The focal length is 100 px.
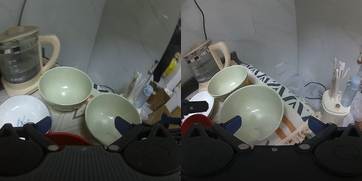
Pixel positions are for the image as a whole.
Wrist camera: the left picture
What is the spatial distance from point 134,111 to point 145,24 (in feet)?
2.310

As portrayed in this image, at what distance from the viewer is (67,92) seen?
359 millimetres

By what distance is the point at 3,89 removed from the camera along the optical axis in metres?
0.290

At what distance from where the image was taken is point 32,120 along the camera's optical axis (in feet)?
0.833

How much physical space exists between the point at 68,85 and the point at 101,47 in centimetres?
70.6

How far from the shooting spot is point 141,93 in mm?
677

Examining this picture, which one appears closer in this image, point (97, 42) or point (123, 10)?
point (123, 10)

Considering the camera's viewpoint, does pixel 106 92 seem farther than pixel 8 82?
Yes

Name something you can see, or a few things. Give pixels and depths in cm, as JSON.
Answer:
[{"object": "white plate", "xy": [19, 113], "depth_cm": 25.0}, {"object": "kettle", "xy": [21, 61], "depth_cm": 23.1}, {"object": "red bowl", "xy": [68, 139], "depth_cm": 18.7}]

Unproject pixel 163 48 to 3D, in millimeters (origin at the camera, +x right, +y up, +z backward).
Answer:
(566, 322, -601)

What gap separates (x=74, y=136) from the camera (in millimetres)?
185

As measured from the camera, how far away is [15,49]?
20.0cm

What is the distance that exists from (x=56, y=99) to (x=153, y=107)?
103.0 centimetres

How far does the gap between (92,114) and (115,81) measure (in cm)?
79.2

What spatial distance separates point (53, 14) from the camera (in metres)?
0.396

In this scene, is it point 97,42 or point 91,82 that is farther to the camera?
point 97,42

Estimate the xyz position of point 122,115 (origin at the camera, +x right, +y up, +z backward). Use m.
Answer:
(0.101, -0.076, -0.304)

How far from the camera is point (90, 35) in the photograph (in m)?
0.805
